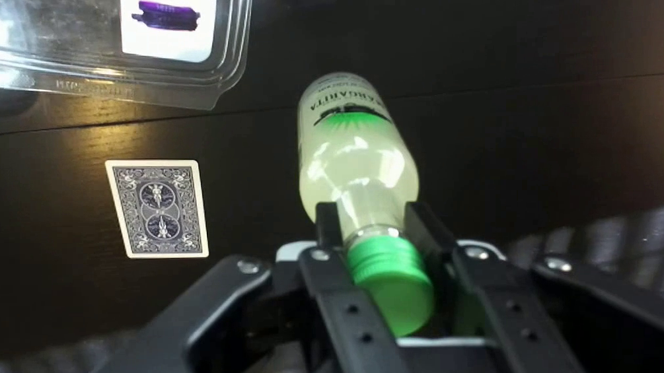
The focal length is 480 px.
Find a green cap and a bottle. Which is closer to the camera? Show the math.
Green cap: at (385, 261), depth ≈ 13.6 cm
Bottle: at (359, 175), depth ≈ 18.3 cm
Comparison: 13.6 < 18.3
Closer to the camera: green cap
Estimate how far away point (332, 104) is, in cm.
23.1
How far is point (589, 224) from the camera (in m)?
0.382
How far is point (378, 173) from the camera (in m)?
0.183
